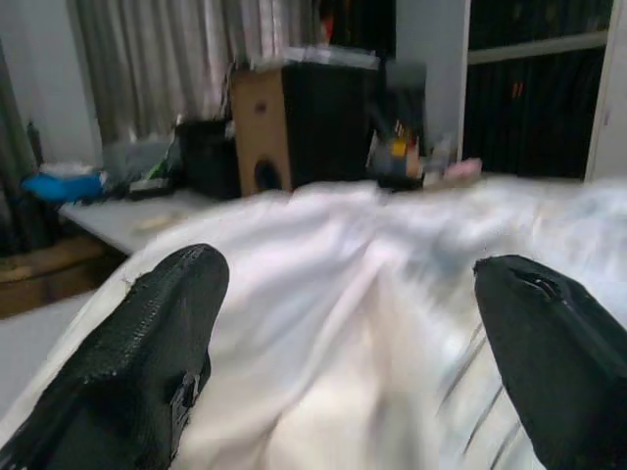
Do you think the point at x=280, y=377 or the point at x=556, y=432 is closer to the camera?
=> The point at x=556, y=432 is nearer.
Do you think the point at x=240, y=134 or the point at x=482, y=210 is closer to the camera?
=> The point at x=482, y=210 is nearer.
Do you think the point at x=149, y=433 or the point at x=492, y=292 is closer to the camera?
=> The point at x=149, y=433 is nearer.
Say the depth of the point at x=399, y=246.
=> About 21.8 cm.
